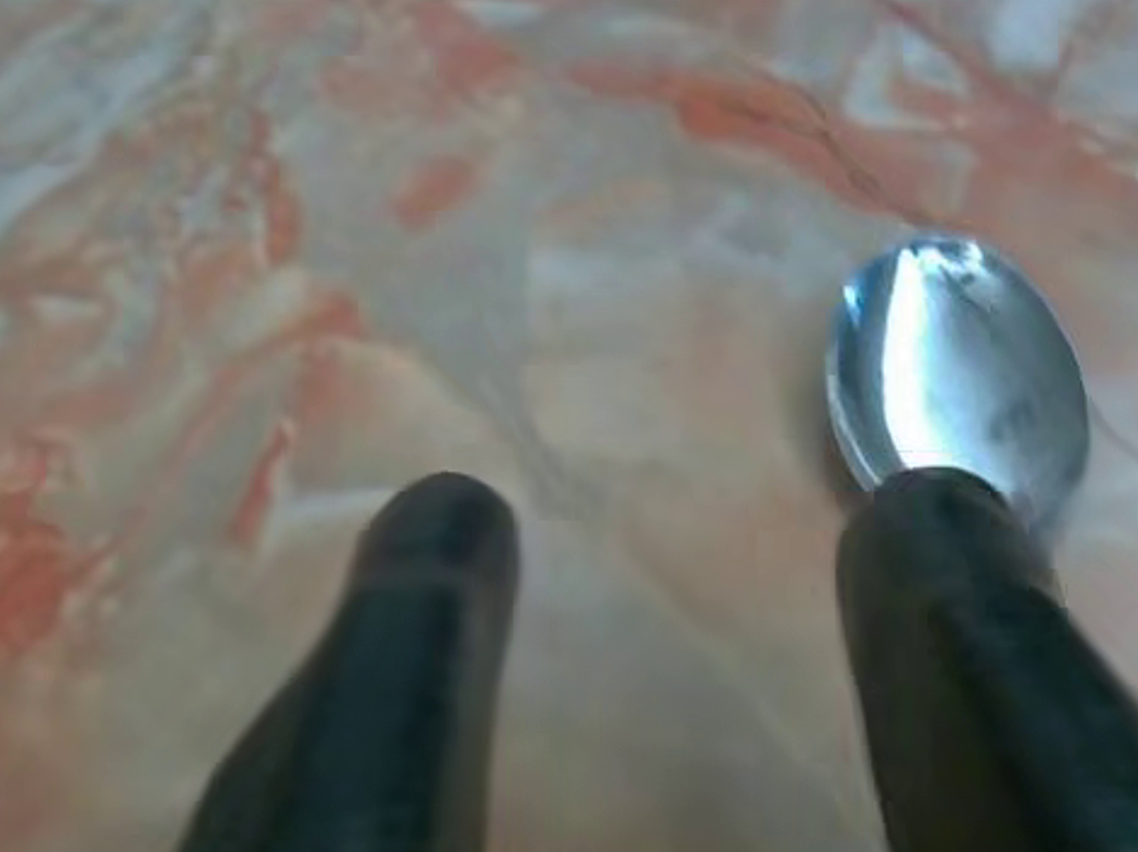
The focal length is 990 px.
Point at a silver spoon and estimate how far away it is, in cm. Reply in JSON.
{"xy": [950, 371], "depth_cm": 16.4}
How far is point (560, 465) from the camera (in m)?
0.185
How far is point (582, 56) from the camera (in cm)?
26.8
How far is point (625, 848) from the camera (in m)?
0.141
